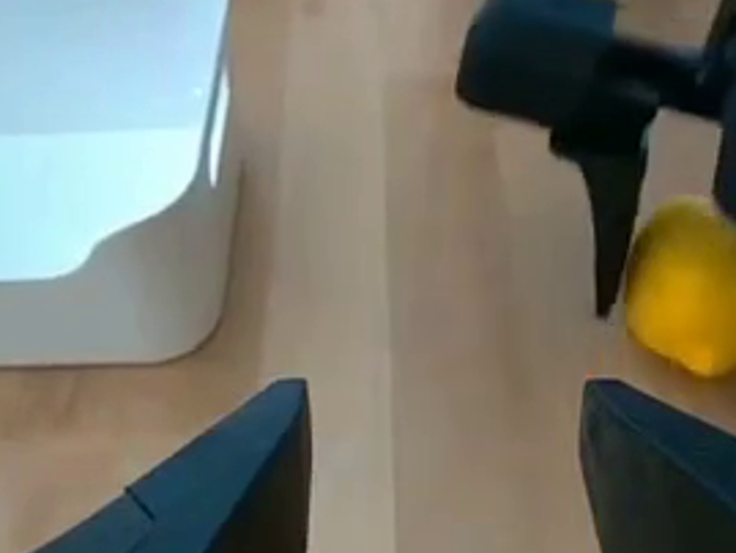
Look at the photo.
Operator: Tell me: the spot at [562, 53] or the spot at [264, 297], which is nearer the camera?
A. the spot at [562, 53]
B. the spot at [264, 297]
Robot: A. the spot at [562, 53]
Operator: Find the distance between the spot at [23, 91] and the camera.
A. 102cm
B. 167cm
C. 38cm
D. 62cm
Robot: C. 38cm
Operator: Compute the norm of the vector from the spot at [556, 442] to the spot at [562, 53].
A. 13cm
B. 26cm
C. 9cm
D. 18cm
Robot: A. 13cm
Operator: please estimate depth for the spot at [160, 94]
A. 38cm
B. 23cm
Robot: A. 38cm
Operator: How far back from the lens is the spot at [556, 442]?
A. 30cm
B. 59cm
Robot: A. 30cm
